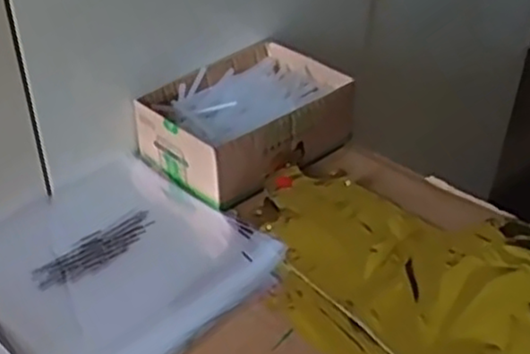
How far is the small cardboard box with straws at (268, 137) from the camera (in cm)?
69.5
